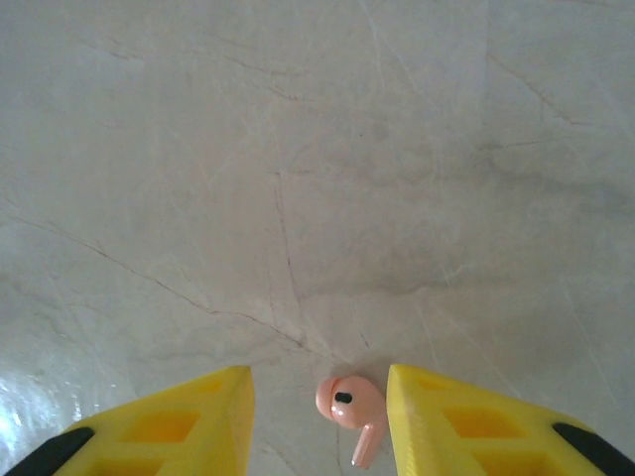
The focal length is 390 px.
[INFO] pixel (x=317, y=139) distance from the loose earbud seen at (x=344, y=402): 8.4 cm
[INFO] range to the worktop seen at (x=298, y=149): 12.2 cm
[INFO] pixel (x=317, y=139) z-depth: 11.9 cm
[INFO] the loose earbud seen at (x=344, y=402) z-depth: 12.5 cm
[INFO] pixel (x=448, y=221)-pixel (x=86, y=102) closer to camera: pixel (x=448, y=221)
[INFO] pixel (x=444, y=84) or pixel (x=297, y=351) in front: pixel (x=444, y=84)
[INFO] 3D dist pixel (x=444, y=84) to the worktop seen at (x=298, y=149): 4.6 cm
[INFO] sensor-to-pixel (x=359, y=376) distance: 12.6 cm
